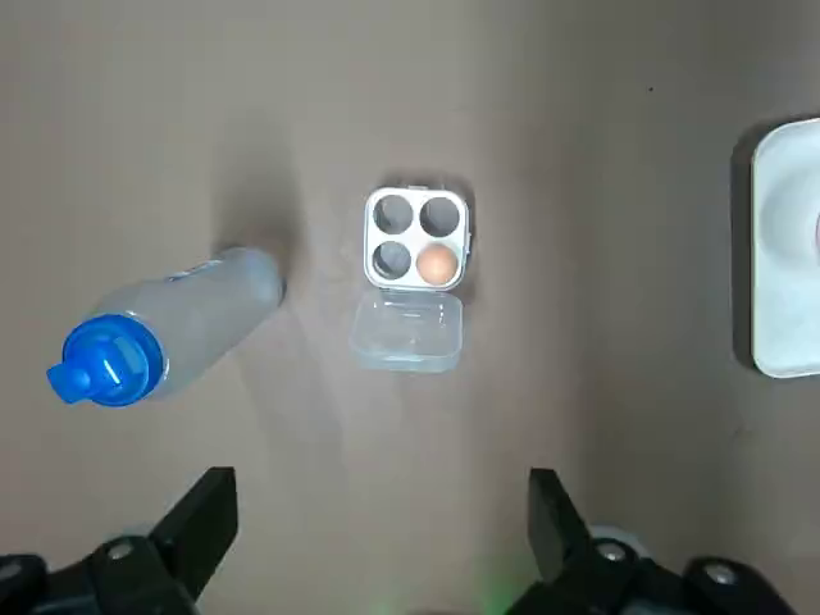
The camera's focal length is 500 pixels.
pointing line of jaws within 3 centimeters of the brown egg No
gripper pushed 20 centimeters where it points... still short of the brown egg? Yes
